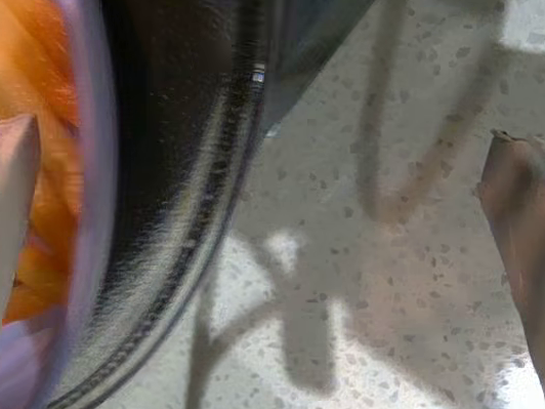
In terms of depth, which comes first from the camera: the surface at 170,358 or the surface at 505,203? surface at 505,203
In terms of depth, which comes first from the camera: the surface at 500,189 or the surface at 337,367? surface at 500,189
In terms of depth, which comes first from the camera: the surface at 160,370 or the surface at 431,83? surface at 431,83
Tell me how far into the scene the surface at 407,357 sits, measured from the camera. (in mm) Roughly is fine. Digits only. 191
Compute the norm of the vector from the surface at 431,83 to the surface at 505,203. (in mm) Roughly is fine. Digits only. 54
The surface at 337,367 from the surface at 170,358, distance? (in mm) Roughly is fine. Digits only. 67
